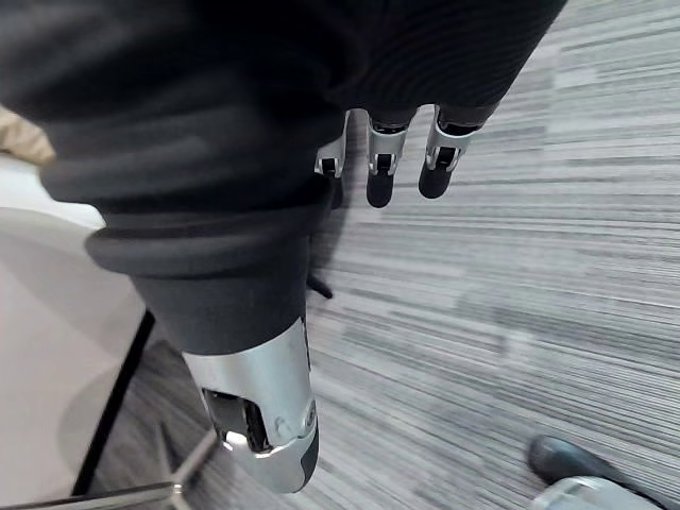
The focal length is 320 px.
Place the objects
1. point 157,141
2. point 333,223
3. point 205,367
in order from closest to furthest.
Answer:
point 157,141, point 205,367, point 333,223

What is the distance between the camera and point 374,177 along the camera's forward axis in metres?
0.17

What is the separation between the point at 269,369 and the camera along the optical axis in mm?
74

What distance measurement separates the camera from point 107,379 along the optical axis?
1022 millimetres

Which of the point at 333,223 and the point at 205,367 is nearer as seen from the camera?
the point at 205,367

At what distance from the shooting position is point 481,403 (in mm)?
521

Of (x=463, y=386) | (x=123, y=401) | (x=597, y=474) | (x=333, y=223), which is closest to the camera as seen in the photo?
(x=597, y=474)

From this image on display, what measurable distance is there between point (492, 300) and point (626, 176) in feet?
0.92

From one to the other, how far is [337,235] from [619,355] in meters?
0.56

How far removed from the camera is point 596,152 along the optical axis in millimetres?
534

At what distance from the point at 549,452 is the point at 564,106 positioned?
1.894ft

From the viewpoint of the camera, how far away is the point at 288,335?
0.07 meters

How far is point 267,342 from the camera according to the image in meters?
0.07

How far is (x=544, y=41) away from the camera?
63.1 cm

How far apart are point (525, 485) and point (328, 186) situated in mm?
580

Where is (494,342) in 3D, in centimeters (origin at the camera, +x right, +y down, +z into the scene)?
(27.3, 12.7, 53.9)

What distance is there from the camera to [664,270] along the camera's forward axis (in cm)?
45.0

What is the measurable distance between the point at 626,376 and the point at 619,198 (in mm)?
274

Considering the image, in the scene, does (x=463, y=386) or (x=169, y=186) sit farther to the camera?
(x=463, y=386)

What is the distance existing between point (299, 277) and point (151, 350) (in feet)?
3.95

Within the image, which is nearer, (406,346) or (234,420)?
(234,420)

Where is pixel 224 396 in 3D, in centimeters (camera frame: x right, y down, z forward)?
(-2.5, 3.0, 7.5)

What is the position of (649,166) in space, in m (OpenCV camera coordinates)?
(0.491, -0.156, 0.489)
